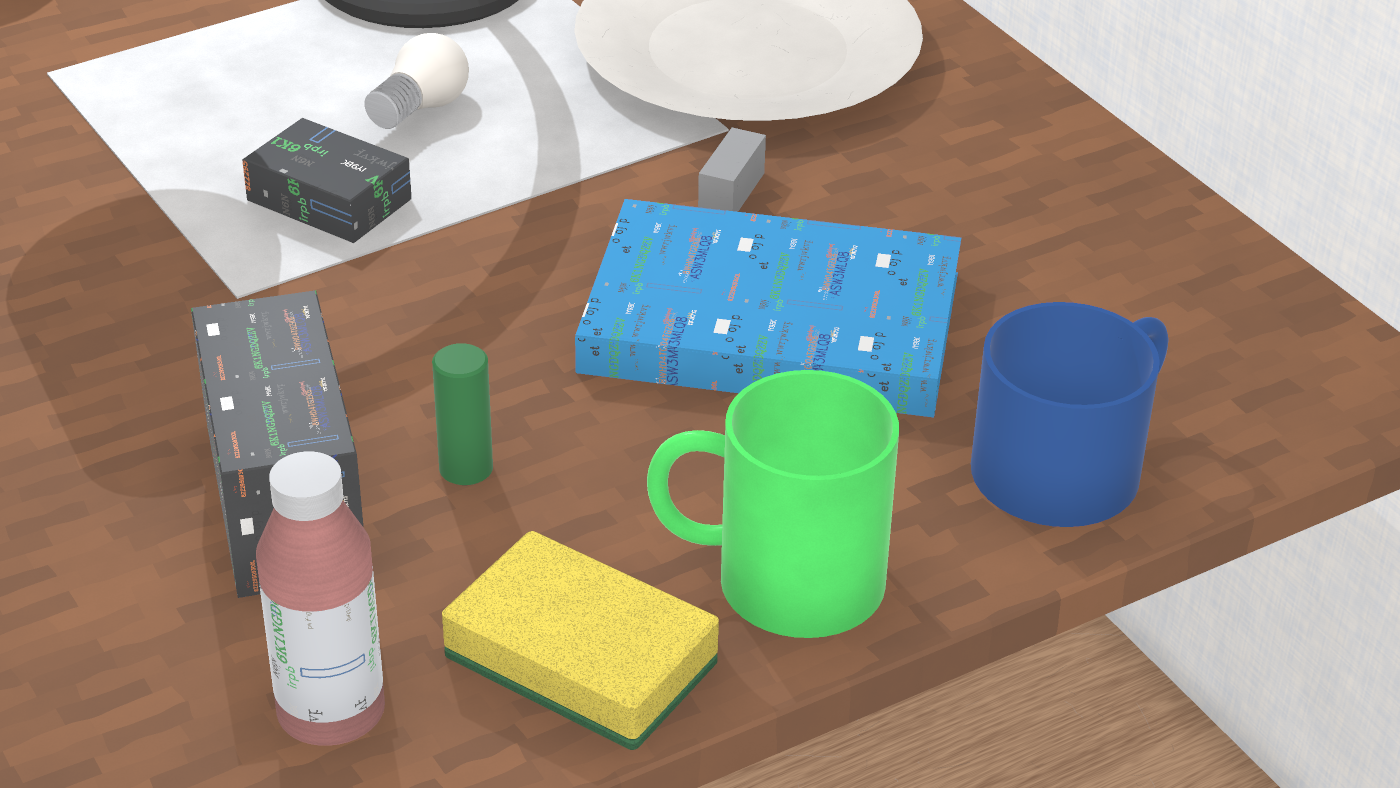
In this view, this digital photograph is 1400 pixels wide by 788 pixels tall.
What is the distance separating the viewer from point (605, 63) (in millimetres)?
1530

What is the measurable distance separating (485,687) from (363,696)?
0.06 m

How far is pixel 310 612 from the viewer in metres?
1.05

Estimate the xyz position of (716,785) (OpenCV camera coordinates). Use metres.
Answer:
(0.013, 0.304, 1.896)

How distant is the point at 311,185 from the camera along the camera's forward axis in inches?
54.84

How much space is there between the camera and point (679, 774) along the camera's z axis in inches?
43.47

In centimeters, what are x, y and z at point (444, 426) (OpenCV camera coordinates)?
(-12.7, 1.6, 121.6)

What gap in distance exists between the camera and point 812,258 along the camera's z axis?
1355 mm

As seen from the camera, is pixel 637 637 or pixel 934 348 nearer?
pixel 637 637

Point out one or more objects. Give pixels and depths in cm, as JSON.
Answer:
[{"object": "mug", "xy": [791, 522], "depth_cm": 111.3}, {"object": "book", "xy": [768, 302], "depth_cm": 132.3}]

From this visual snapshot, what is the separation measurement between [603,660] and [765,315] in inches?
10.98

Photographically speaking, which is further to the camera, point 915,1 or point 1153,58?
point 1153,58

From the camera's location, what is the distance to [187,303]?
135.5 cm

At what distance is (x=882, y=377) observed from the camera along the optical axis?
50.28 inches

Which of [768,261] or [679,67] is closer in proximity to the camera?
[768,261]

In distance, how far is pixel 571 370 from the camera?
1314 mm

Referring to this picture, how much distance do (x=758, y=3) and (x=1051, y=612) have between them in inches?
22.79

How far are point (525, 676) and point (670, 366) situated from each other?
24.3cm
